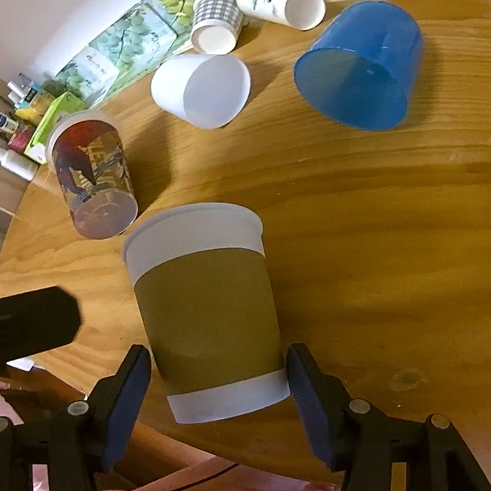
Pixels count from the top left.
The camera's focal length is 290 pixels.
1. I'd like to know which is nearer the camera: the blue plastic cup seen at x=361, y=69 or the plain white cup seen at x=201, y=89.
the blue plastic cup
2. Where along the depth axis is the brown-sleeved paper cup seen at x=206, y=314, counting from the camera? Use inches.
4.1 inches
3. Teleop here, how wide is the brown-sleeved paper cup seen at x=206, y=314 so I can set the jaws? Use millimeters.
55 millimeters
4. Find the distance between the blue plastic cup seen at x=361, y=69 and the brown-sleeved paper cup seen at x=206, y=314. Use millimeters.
148 millimeters
